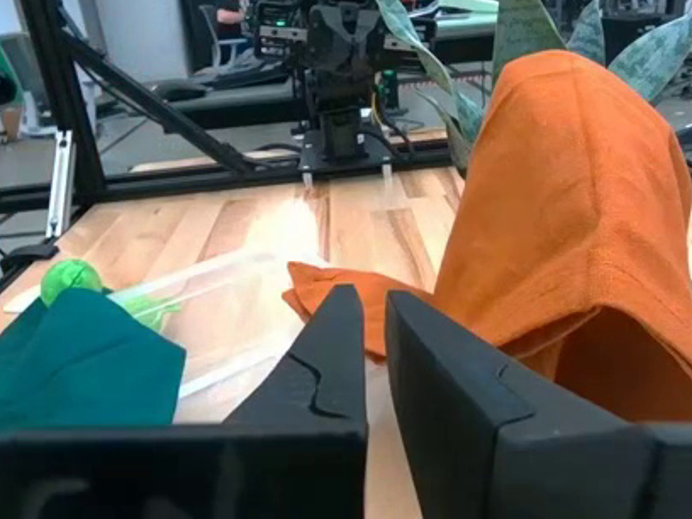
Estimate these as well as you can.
Query: From the wrist camera view, how far is the orange cloth near (562, 282) from the fingertips, in cm?
Result: 9.0cm, roughly.
